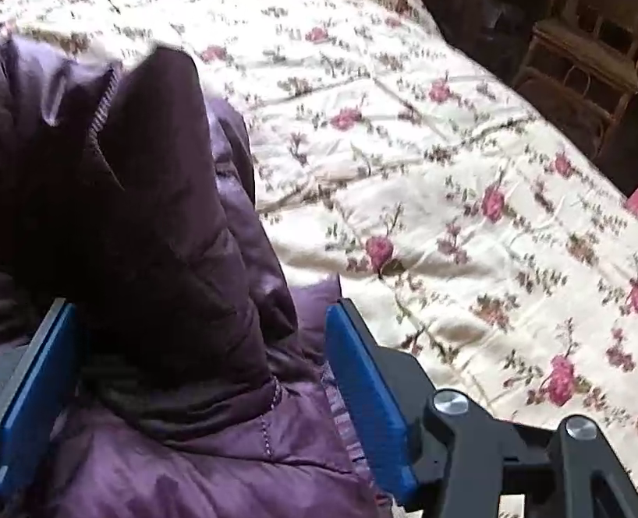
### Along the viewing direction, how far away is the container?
Can't see any container

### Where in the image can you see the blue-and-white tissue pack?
Can't see any blue-and-white tissue pack

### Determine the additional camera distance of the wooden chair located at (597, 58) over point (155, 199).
953 millimetres

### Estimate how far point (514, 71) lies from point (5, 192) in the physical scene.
1462 millimetres

